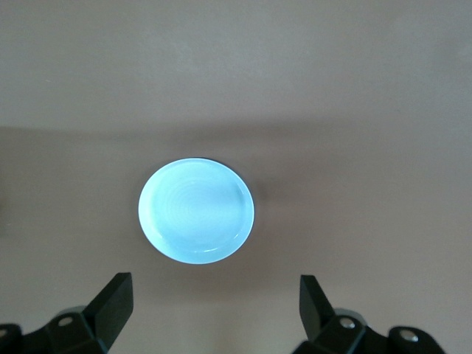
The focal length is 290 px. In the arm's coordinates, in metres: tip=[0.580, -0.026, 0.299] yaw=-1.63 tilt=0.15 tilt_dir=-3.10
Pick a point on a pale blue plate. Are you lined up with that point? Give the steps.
Pale blue plate: pixel (197, 210)
Going straight down, the gripper lands at: (226, 166)
Error right in the image ≈ -0.050 m
Error up in the image ≈ -0.076 m
Image right, in the arm's axes = (cos(yaw), sin(yaw)) = (cos(-1.63), sin(-1.63)) = (-0.059, -0.998)
Image up, in the arm's axes = (-sin(yaw), cos(yaw)) = (0.998, -0.059)
Move = error right × image right + error up × image up = -0.050 × (-0.059, -0.998) + (-0.076) × (0.998, -0.059) = (-0.073, 0.054) m
Goal = tip + move = (0.580, -0.026) + (-0.073, 0.054) = (0.507, 0.028) m
Length of the move = √((-0.073)² + 0.054²) = 0.091 m
Lined up (within 0.02 m)? 0.091 ≥ 0.02, so no
